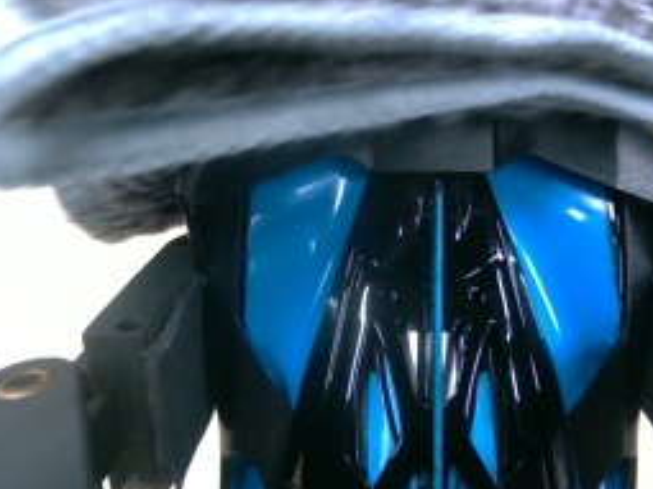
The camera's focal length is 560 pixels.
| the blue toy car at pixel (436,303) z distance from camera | 3 in |
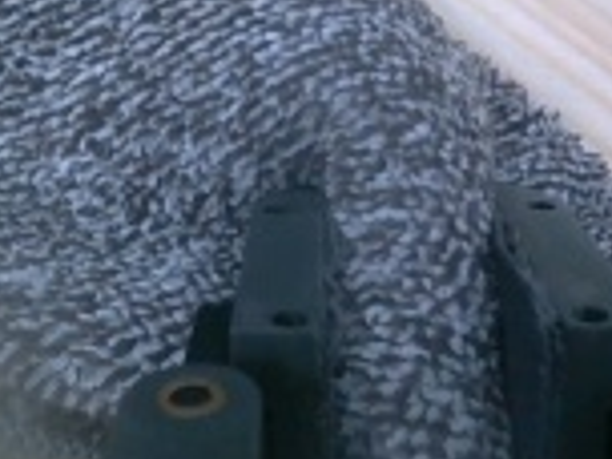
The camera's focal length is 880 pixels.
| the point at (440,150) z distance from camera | 4 in |
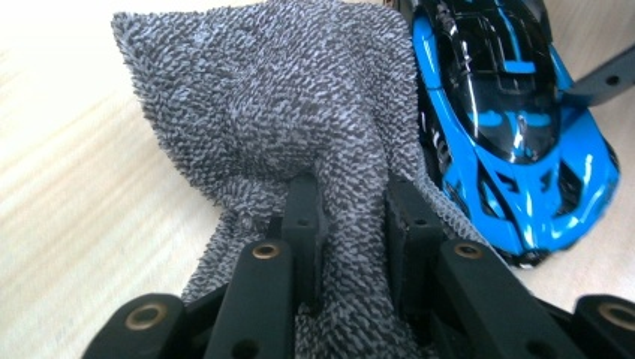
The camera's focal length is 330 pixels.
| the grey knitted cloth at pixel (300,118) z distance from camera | 3 in |
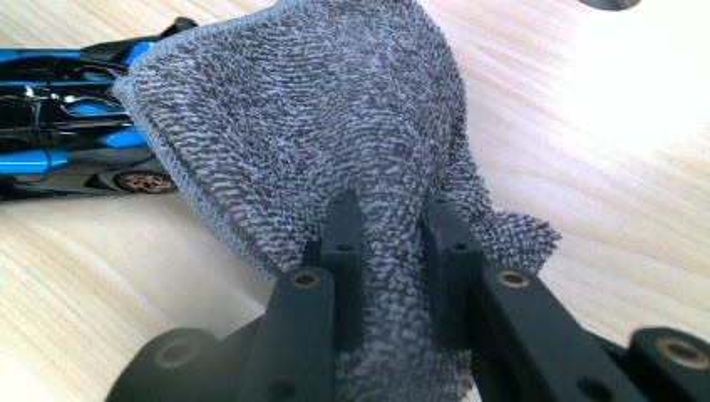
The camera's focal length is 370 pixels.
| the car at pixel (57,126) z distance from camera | 5 in |
